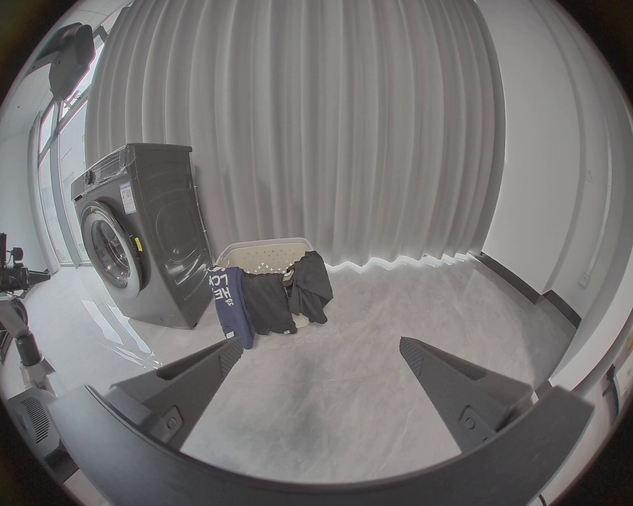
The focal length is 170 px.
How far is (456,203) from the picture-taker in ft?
3.355

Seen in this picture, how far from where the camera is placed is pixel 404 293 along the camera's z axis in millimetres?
955

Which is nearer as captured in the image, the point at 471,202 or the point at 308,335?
the point at 308,335

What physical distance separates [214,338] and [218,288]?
0.338m

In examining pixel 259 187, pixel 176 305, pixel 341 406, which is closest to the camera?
pixel 341 406

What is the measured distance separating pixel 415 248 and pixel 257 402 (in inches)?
53.19

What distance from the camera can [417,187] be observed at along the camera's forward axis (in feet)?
3.370

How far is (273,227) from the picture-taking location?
3.420 ft

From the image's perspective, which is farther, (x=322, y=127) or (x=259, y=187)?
(x=259, y=187)

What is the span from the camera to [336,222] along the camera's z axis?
1066mm

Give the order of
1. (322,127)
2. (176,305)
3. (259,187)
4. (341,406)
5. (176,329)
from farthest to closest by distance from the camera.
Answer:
(259,187)
(322,127)
(176,329)
(176,305)
(341,406)

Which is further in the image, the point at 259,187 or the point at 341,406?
the point at 259,187

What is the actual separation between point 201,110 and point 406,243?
1.629 meters

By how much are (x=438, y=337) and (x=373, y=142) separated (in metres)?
1.073

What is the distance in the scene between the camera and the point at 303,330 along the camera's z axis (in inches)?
29.55

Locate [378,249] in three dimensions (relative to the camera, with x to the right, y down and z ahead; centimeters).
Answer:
(45.5, -2.5, 122.9)

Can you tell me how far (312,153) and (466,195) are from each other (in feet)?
3.913

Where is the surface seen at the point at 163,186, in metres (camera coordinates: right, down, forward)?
(-0.623, -0.267, 0.526)

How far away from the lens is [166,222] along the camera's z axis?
56.8 centimetres

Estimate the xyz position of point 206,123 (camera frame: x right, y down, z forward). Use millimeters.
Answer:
(-643, -754, 742)

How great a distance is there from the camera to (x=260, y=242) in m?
0.791

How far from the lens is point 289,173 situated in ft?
3.173

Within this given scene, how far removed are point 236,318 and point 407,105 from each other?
1.398m
